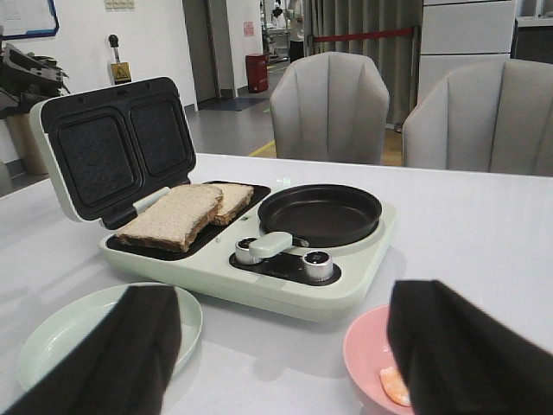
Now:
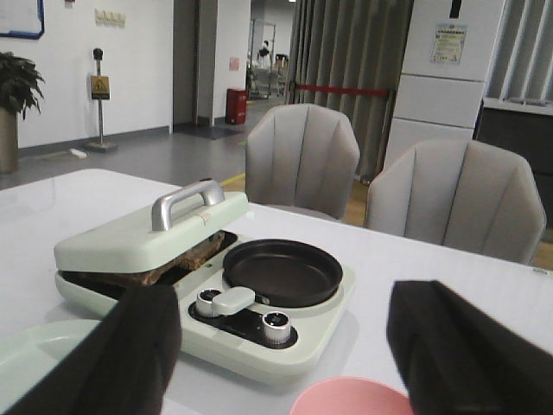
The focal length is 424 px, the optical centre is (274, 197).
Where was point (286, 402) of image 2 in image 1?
[338, 337]
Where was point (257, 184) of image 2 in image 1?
[288, 146]
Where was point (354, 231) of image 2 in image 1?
[392, 171]
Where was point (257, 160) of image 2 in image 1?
[283, 120]
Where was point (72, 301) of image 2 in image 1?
[119, 267]
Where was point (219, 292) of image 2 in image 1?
[256, 239]
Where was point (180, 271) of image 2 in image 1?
[215, 227]
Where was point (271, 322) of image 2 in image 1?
[312, 261]
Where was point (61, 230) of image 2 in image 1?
hidden
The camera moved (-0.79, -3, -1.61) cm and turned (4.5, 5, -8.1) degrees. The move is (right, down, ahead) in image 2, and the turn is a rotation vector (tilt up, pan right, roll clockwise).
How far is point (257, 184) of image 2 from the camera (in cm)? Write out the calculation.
Same point in image 1: (288, 146)
Lens distortion: small
Without the rotation = (288, 146) rotated by (-4.5, -5, 8.1) degrees = (256, 179)
Disparity in y = 179 − 184 = -5 px, too small to triangulate
Depth by eye ≈ 185.5 cm
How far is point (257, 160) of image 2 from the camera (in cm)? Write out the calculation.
Same point in image 1: (283, 120)
Lens distortion: small
Without the rotation = (283, 120) rotated by (-4.5, -5, 8.1) degrees = (254, 153)
Disparity in y = 153 − 160 = -7 px, too small to triangulate
Depth by eye ≈ 182.6 cm
